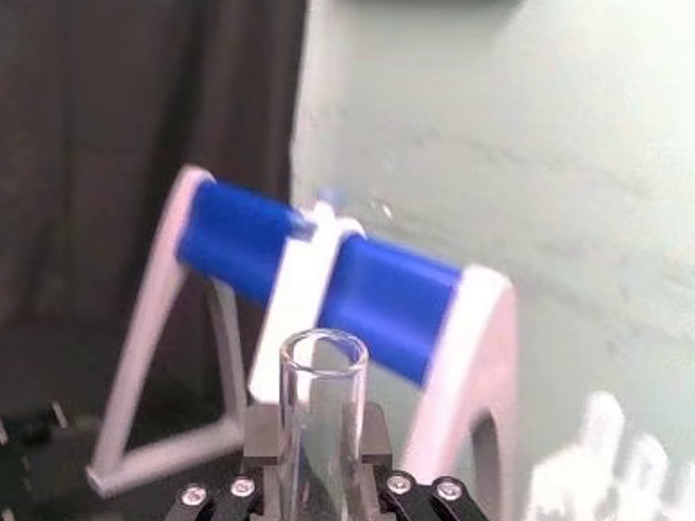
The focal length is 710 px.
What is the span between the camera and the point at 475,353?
39.3 centimetres

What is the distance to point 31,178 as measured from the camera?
2.653ft

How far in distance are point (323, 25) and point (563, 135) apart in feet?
1.216

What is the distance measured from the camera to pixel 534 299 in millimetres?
833

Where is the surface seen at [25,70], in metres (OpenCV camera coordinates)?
(-0.370, -0.218, 0.760)

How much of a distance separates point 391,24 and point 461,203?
246 millimetres

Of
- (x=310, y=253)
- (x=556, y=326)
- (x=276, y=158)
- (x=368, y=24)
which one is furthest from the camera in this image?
(x=276, y=158)

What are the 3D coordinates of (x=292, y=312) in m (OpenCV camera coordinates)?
(-0.035, 0.032, 0.446)

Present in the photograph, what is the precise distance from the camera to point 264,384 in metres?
0.451

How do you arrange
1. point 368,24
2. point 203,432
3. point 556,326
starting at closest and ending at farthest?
1. point 203,432
2. point 556,326
3. point 368,24

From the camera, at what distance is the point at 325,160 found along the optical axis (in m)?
0.998

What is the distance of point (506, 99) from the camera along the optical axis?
814mm

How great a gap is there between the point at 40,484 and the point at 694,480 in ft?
1.631

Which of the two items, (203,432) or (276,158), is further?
(276,158)

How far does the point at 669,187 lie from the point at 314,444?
2.199 ft

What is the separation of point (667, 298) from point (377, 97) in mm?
413

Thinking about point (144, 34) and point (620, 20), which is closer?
point (620, 20)

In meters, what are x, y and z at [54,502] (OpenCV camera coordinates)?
(-0.245, 0.203, 0.580)

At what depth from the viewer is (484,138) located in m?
0.838

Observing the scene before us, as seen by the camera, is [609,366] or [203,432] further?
[609,366]

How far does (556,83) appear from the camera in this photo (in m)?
0.776

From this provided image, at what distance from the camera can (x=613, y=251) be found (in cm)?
76.8

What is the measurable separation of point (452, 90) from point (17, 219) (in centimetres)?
55.1
